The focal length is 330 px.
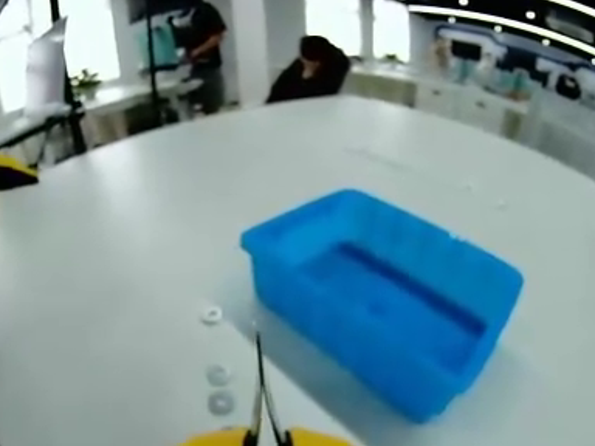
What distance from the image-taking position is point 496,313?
20.3 cm

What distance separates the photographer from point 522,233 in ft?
1.140

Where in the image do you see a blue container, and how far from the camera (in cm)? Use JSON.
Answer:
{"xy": [385, 293], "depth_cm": 24.7}

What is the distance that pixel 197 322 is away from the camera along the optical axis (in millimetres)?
220

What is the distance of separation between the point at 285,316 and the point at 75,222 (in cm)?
31.6

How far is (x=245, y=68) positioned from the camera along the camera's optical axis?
383.2cm

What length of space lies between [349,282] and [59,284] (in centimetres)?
26.8

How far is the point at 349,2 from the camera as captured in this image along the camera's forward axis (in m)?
4.602

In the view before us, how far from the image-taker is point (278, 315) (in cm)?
22.9

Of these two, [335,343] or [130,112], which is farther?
[130,112]

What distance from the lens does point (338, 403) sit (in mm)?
169

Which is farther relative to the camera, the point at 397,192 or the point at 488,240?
the point at 397,192

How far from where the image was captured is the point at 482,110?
6.943 ft

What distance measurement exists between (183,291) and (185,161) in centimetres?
32.9

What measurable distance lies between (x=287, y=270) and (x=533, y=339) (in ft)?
0.686

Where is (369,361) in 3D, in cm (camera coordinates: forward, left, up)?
(16.7, -4.1, -7.5)

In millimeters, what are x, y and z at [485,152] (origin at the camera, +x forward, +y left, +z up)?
(636, -417, 168)
